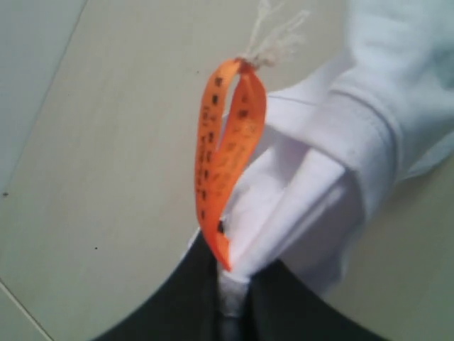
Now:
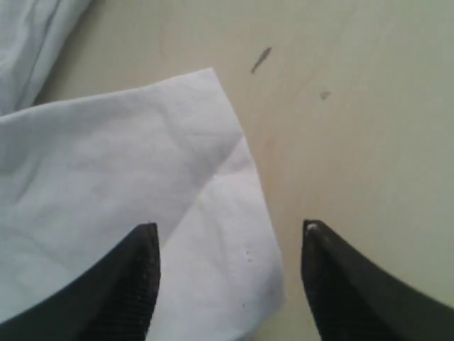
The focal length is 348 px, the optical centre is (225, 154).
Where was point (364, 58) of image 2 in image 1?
out of view
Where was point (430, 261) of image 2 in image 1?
out of view
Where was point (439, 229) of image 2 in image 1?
out of view
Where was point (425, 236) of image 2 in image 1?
out of view
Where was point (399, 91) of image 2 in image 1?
out of view
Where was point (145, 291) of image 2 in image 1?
on the gripper
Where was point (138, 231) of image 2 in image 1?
on the gripper
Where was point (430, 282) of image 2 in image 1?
out of view
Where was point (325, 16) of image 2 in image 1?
out of view
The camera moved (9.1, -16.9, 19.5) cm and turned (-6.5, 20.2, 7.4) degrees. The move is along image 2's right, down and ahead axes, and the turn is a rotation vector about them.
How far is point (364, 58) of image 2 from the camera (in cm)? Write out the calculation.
In image 1: out of view, so can't triangulate
Depth by eye ~ 15.2 cm
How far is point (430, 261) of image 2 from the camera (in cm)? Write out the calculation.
In image 1: out of view, so can't triangulate
Depth by eye ~ 15.6 cm
